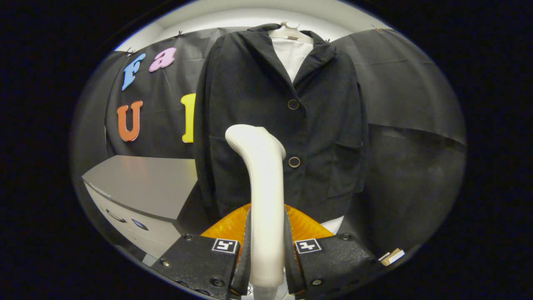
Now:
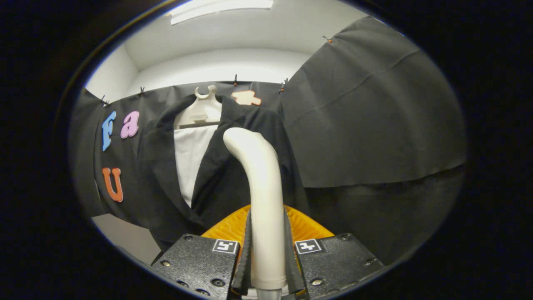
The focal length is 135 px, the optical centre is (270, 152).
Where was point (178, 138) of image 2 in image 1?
[276, 42]
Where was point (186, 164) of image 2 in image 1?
[286, 58]
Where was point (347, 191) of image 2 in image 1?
[382, 131]
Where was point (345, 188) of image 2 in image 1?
[380, 128]
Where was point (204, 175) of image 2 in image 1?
[310, 67]
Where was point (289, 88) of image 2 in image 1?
[335, 45]
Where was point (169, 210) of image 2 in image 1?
[260, 92]
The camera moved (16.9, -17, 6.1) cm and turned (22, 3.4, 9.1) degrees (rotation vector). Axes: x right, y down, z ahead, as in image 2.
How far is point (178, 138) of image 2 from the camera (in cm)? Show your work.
Same point in image 1: (276, 42)
Lens distortion: too large to triangulate
Depth: about 25.2 cm
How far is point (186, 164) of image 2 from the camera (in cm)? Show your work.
Same point in image 1: (286, 58)
Lens distortion: too large to triangulate
Depth: about 24.8 cm
